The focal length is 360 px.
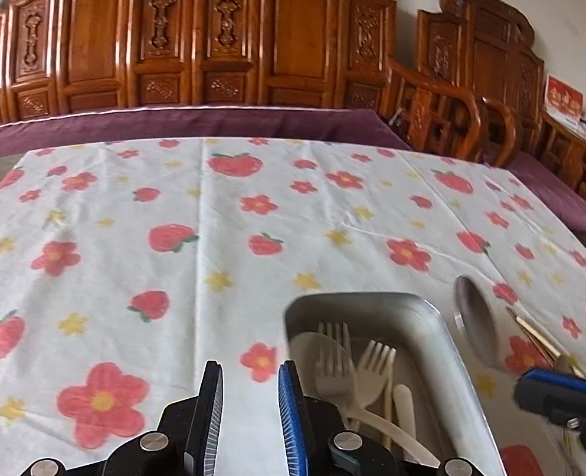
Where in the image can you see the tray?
(447, 346)

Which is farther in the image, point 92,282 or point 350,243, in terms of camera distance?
point 350,243

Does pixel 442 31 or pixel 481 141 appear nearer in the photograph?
pixel 481 141

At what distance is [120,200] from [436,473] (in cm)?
44.4

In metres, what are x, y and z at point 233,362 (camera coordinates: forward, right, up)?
(0.260, -0.044, -0.094)

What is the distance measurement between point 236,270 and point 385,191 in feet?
0.930

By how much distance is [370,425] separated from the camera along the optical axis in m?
0.211

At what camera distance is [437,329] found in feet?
0.833

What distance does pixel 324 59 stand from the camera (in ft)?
3.824

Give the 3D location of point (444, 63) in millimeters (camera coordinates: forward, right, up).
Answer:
(1237, 611, 700)

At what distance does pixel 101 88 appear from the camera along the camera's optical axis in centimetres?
105.6

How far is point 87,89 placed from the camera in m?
1.045

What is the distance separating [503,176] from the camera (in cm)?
71.3

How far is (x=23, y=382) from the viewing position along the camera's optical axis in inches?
8.06

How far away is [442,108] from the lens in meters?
0.901

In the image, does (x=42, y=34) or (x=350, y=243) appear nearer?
(x=350, y=243)

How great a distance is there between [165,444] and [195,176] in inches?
17.65

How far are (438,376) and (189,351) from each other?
7.62 inches

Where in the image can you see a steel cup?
(478, 320)
